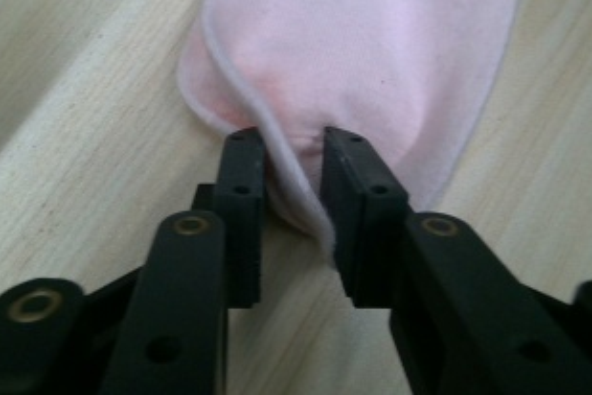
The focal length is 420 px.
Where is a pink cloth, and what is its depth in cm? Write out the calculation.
Pixel: (349, 33)
Edges: (203, 5), (480, 113)
Size in the image = √((480 − 203)² + (113 − 5)²) = 297 px
Real size ≈ 7.9 cm
Distance = focal length × real size / size in the image = 420 × 7.9 / 297 = 11.2 cm
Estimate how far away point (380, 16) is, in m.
0.11
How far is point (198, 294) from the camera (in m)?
0.05
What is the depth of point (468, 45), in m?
0.12
